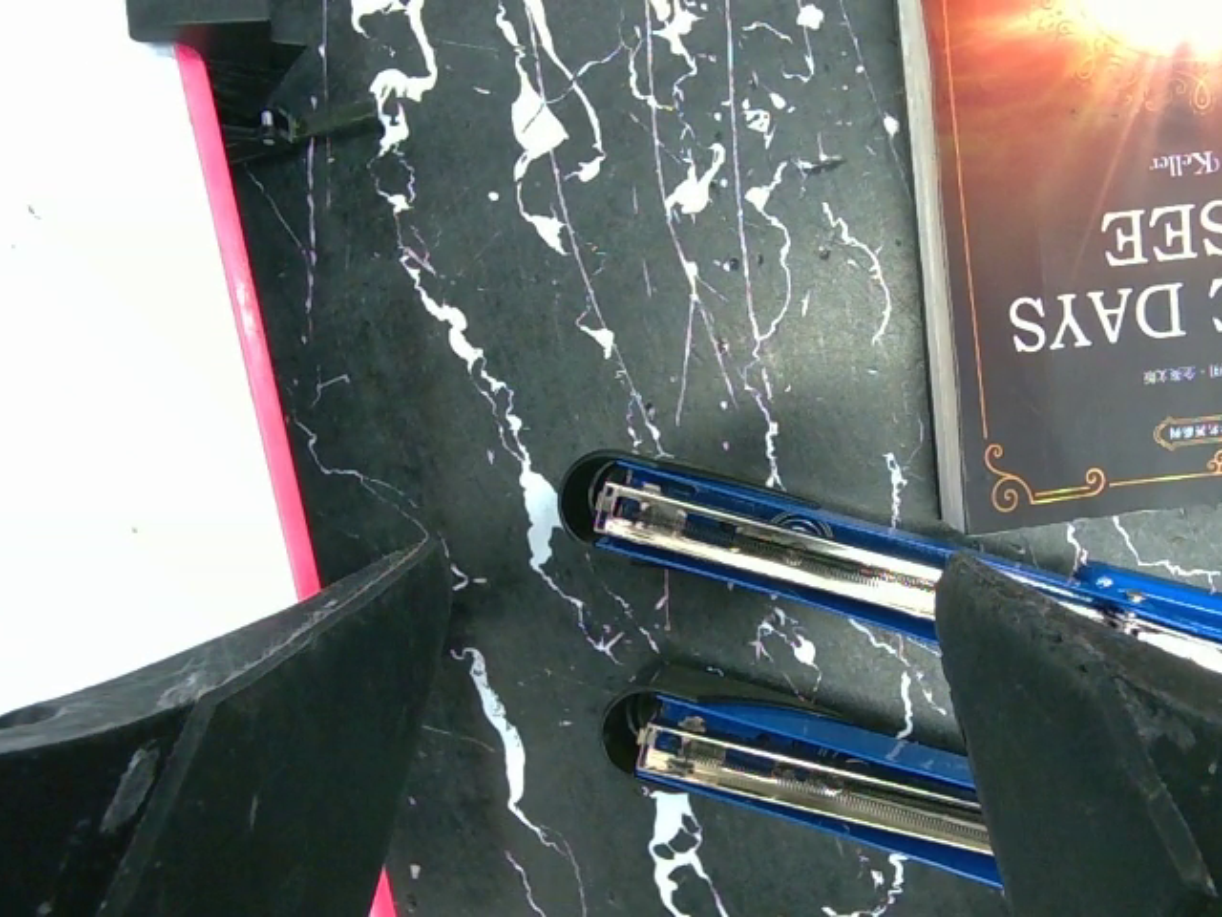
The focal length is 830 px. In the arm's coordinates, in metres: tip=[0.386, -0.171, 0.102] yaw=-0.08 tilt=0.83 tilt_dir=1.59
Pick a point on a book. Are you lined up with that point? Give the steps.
Book: pixel (1217, 199)
Where the gripper would land if lowered straight down: (713, 524)
Offset right in the picture ≈ 0.124 m
Offset up in the picture ≈ 0.080 m
Picture right, in the arm's axes = (cos(yaw), sin(yaw)) = (cos(-0.08), sin(-0.08)) = (0.997, -0.080)
Picture up, in the arm's axes = (-sin(yaw), cos(yaw)) = (0.080, 0.997)
Move = offset right × picture right + offset up × picture up = 0.124 × (0.997, -0.080) + 0.080 × (0.080, 0.997) = (0.130, 0.070) m
New position = tip + move = (0.386, -0.171) + (0.130, 0.070) = (0.516, -0.101) m
Length of the move = √(0.130² + 0.070²) = 0.148 m
Lined up (within 0.02 m)? 0.148 ≥ 0.02, so no
